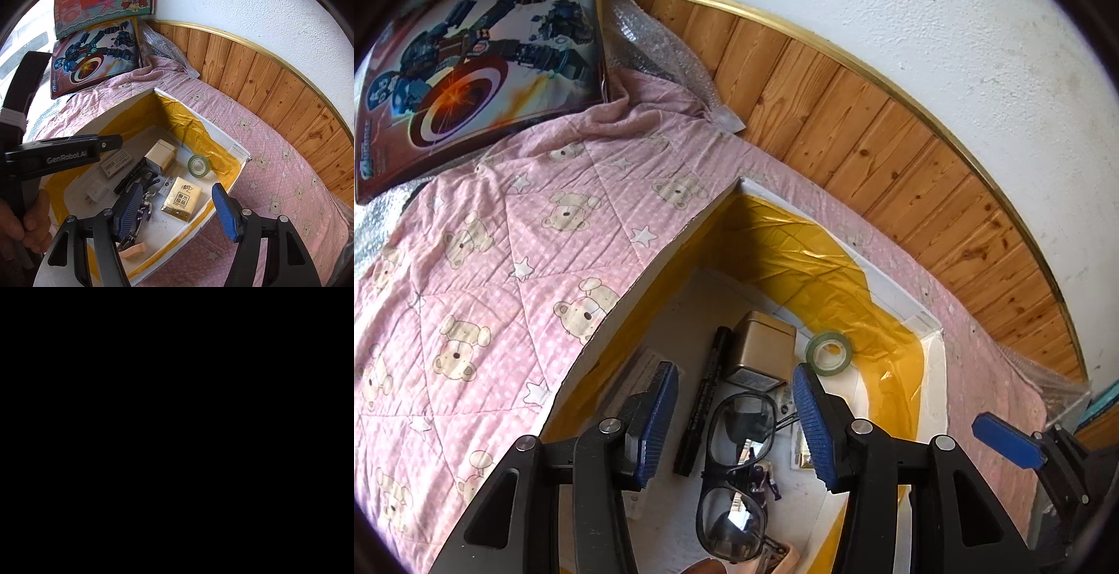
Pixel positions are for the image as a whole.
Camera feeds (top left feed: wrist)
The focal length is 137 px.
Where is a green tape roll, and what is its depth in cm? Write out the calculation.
Position in the image: (198, 165)
Opposite edges: (198, 154), (198, 178)
Span in the image = 178 - 154 = 24 px
True span ≈ 5.0 cm
Distance = focal length × true span / span in the image = 137 × 5.0 / 24 = 28.5 cm
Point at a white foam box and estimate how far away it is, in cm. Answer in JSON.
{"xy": [240, 152], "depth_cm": 19.4}
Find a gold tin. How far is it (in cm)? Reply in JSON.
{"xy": [161, 156], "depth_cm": 25.4}
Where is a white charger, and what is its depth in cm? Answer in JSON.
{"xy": [96, 192], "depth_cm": 22.5}
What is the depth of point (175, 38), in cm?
44.6
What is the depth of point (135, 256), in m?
0.186
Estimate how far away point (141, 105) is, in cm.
26.0
